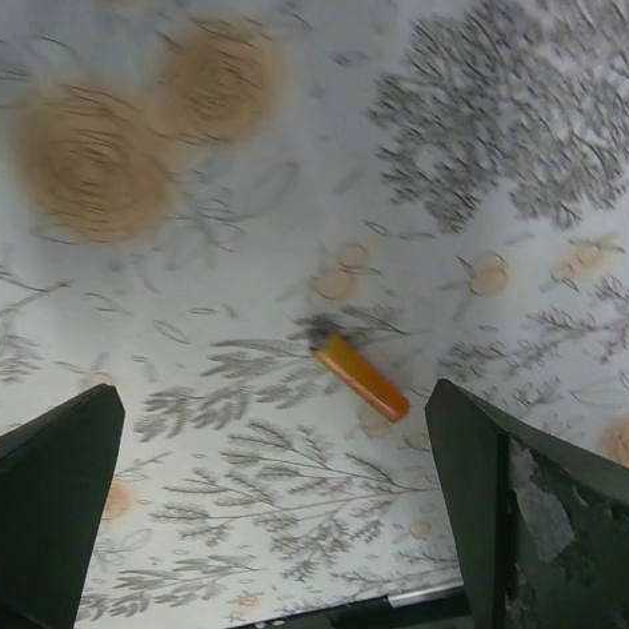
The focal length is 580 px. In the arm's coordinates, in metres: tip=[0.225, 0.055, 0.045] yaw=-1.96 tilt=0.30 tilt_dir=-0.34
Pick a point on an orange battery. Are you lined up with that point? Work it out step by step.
Orange battery: at (360, 377)
Spot straight below the gripper: (277, 309)
Error right in the picture ≈ 0.027 m
Error up in the picture ≈ -0.021 m
Picture right, in the arm's axes = (cos(yaw), sin(yaw)) = (cos(-1.96), sin(-1.96)) = (-0.379, -0.925)
Picture up, in the arm's axes = (-sin(yaw), cos(yaw)) = (0.925, -0.379)
Move = error right × picture right + error up × picture up = 0.027 × (-0.379, -0.925) + (-0.021) × (0.925, -0.379) = (-0.030, -0.017) m
Goal = tip + move = (0.225, 0.055) + (-0.030, -0.017) = (0.195, 0.038) m
Distance to move = √((-0.030)² + (-0.017)²) = 0.034 m
Lined up (within 0.02 m)? 0.034 ≥ 0.02, so no
